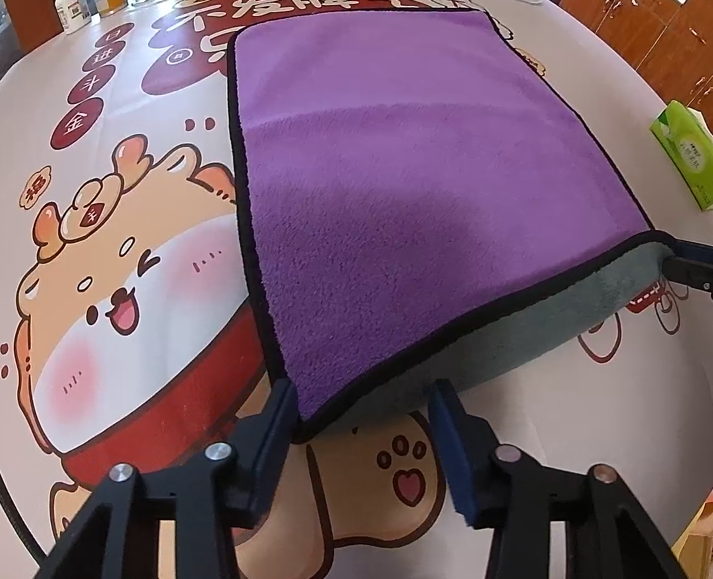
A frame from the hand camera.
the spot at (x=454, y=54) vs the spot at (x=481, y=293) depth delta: 8.4 cm
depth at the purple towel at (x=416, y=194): 17.4 cm
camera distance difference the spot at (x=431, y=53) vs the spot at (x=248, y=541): 12.7 cm
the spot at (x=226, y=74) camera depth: 21.0 cm
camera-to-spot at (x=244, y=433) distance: 8.3 cm
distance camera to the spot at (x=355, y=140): 18.3 cm
